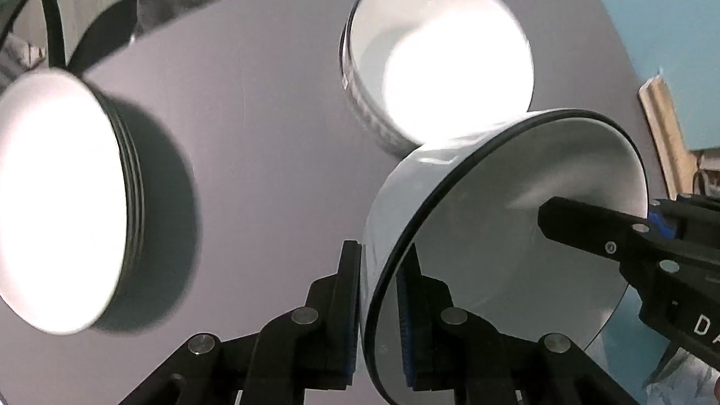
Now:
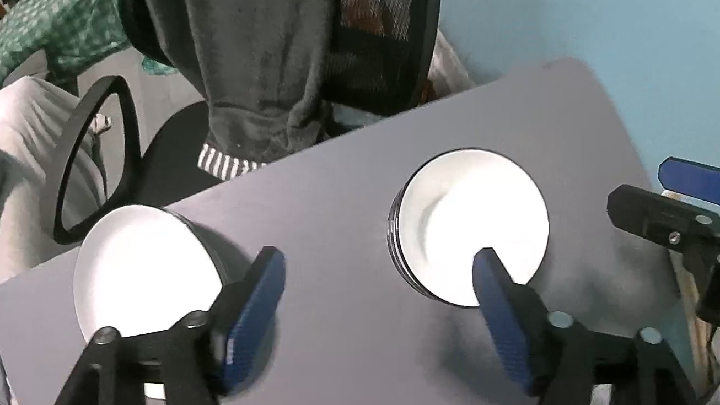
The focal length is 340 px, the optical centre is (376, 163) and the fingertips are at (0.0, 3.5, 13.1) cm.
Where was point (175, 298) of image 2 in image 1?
[77, 194]
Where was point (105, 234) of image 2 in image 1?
[4, 121]
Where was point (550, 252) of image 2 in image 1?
[537, 93]
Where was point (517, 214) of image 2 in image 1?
[495, 52]
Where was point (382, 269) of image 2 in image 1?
[333, 125]
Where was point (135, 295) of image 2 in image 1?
[37, 204]
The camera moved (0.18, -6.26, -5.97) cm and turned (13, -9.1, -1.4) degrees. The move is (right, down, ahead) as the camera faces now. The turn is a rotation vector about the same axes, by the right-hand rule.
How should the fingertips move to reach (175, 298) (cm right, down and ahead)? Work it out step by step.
In image 1: (77, 194)
Lens distortion: too large to triangulate
Depth by eye ≈ 23.6 cm
Right of the camera ≈ -17.2 cm
Down from the camera ≈ 11.5 cm
Offset = (right, down, depth) - fingertips = (-17.2, 11.5, 23.6) - (0.0, 3.5, 13.1) = (-17.2, 8.0, 10.5) cm
Would closing now pinch that exact spot? no
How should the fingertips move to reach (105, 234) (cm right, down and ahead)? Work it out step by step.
In image 1: (4, 121)
Lens distortion: too large to triangulate
Depth by eye ≈ 22.1 cm
Right of the camera ≈ -23.7 cm
Down from the camera ≈ 6.2 cm
Offset = (right, down, depth) - fingertips = (-23.7, 6.2, 22.1) - (0.0, 3.5, 13.1) = (-23.7, 2.7, 9.0) cm
Would closing now pinch that exact spot? no
